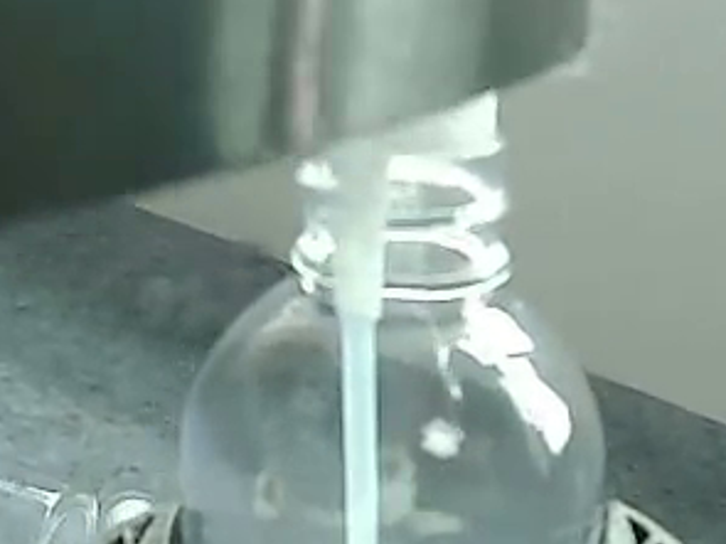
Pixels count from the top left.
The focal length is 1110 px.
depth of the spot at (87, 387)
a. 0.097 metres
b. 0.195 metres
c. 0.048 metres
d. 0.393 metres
d. 0.393 metres
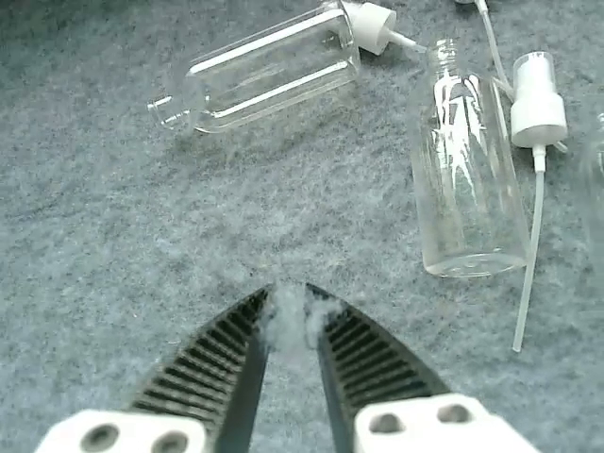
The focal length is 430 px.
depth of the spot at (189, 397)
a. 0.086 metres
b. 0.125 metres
a. 0.086 metres
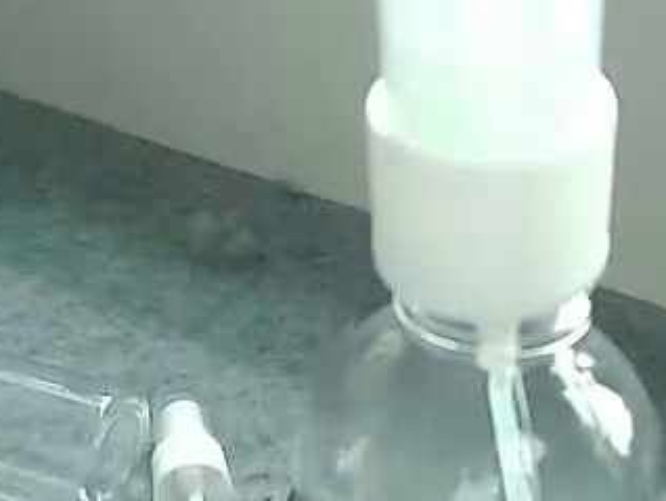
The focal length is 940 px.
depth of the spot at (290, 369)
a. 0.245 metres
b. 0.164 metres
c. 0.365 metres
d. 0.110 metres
c. 0.365 metres
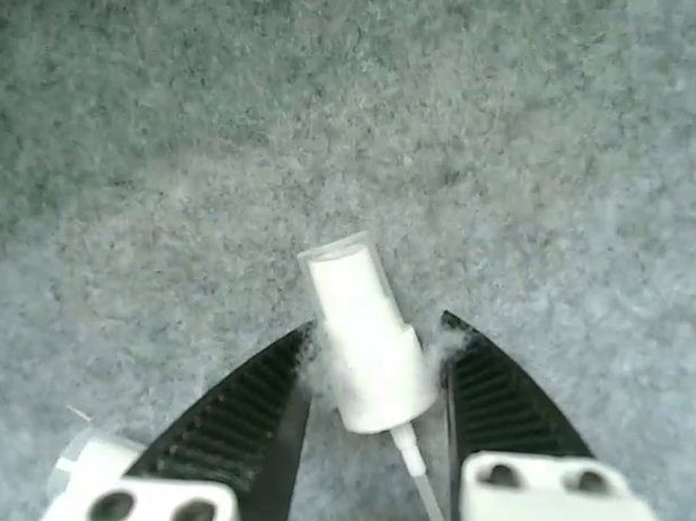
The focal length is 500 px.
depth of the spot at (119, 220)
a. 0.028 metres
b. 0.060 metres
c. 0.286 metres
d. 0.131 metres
d. 0.131 metres
